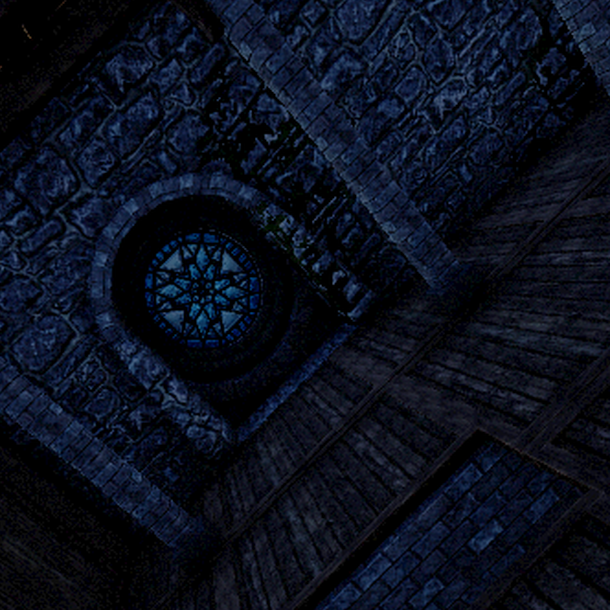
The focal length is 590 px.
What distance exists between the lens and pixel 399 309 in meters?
9.34

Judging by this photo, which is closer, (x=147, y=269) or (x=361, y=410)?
(x=361, y=410)

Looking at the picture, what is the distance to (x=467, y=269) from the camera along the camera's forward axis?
7.39 meters

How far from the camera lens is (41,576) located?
660 centimetres

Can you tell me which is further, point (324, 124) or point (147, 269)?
point (147, 269)

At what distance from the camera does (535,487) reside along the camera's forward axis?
509cm

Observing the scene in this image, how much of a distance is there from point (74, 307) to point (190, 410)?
2.35 meters

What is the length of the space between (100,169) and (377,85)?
4448mm

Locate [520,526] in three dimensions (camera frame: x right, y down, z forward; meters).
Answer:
(1.98, 2.04, 5.08)

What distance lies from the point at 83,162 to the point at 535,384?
7.20 m

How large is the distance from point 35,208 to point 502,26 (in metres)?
7.79

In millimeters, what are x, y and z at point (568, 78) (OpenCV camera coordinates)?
(4390, -3625, 10643)

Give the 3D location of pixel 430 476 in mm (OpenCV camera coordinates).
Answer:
(1110, 1526, 4971)

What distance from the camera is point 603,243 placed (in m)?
6.22

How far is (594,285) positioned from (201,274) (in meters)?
6.80

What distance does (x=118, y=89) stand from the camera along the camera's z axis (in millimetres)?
9245

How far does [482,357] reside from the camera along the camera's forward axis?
20.1 feet

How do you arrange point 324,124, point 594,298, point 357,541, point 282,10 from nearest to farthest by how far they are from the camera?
point 357,541 < point 594,298 < point 324,124 < point 282,10

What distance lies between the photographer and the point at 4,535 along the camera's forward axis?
6736mm

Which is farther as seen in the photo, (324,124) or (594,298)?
(324,124)

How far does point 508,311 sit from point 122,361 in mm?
5836

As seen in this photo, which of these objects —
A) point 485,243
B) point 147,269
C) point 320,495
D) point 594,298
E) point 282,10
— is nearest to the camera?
point 594,298

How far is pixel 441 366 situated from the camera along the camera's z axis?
21.8 ft
